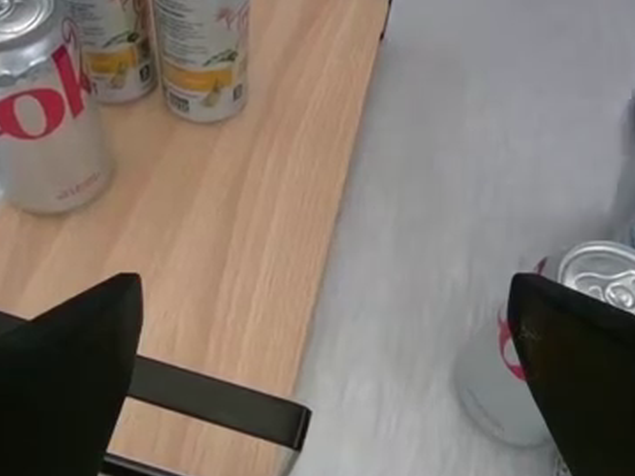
| lateral correction for the soda can seen at [604, 269] | Right: 13.5 centimeters |
| end effector centering move for the canned beverage seen at [6, 43] | Left: 12.3 centimeters, up: 3.4 centimeters |
| the canned beverage seen at [6, 43] distance to camera | 24.4 centimeters |
